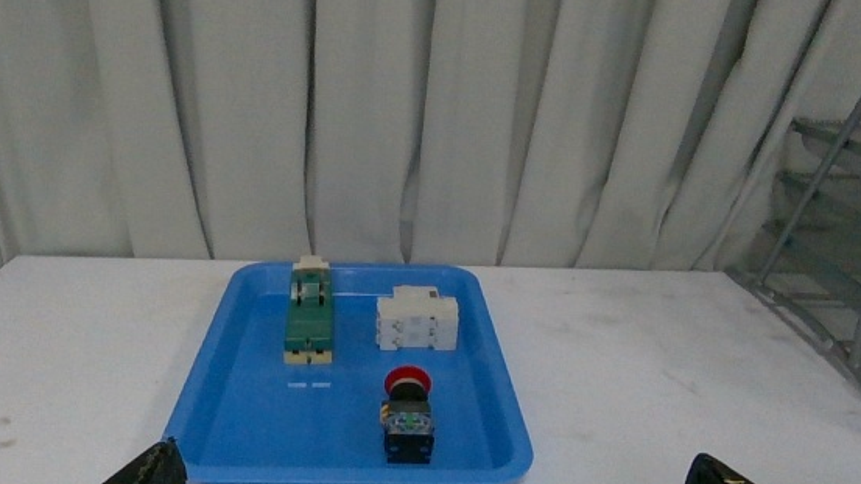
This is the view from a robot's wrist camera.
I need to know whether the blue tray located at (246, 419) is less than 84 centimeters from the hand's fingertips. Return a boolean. True
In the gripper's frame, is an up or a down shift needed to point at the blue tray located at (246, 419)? Down
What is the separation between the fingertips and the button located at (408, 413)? About 0.363 meters
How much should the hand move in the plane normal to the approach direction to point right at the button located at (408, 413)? 0.021 meters to the right, 0.222 meters down
